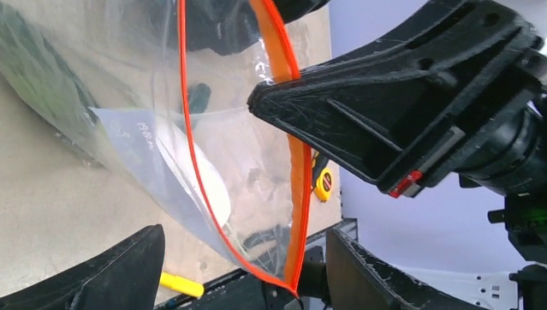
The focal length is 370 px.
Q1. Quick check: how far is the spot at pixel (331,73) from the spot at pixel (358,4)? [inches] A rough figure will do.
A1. 31

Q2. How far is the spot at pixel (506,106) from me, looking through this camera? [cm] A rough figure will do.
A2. 17

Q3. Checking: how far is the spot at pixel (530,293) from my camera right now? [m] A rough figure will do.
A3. 0.45

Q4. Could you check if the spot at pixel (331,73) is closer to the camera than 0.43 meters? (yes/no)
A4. yes

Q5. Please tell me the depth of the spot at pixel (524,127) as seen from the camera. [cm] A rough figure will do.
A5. 21

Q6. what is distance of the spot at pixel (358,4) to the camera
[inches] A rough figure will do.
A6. 35

